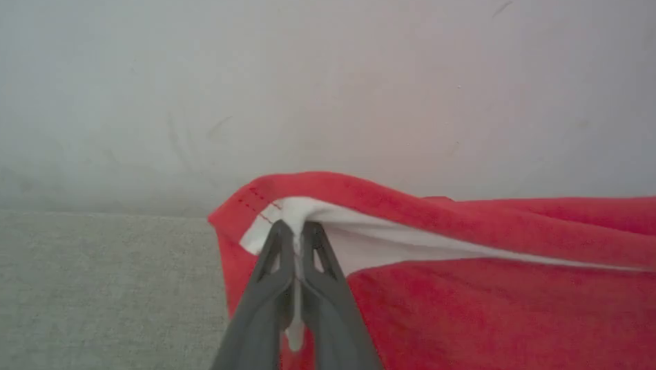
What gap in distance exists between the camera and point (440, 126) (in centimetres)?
29.6

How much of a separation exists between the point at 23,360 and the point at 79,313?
1.13 inches

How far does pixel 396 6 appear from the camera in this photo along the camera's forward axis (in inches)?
8.81

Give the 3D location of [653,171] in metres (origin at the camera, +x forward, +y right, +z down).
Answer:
(0.357, 0.336, -0.014)

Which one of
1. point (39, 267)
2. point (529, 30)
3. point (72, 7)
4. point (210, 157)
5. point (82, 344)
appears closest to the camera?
point (82, 344)

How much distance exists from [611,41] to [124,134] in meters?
0.39

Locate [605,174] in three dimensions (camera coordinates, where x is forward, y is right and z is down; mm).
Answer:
(354, 282, -11)

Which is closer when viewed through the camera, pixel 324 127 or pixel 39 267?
pixel 39 267

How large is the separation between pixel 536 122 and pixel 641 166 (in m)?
0.15

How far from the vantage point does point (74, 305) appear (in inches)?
6.51

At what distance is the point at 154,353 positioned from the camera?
0.512 ft

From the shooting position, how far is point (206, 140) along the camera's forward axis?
289 mm

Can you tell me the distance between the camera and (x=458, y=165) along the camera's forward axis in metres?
0.33

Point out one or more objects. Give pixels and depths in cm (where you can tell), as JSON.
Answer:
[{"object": "pale wall", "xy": [311, 64], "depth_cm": 24.8}, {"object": "garment", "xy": [525, 327]}]

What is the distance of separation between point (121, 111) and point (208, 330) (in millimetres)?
195

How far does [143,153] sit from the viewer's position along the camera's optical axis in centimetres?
29.4

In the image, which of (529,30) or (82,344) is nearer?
(82,344)

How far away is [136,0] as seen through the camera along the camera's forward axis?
0.21m
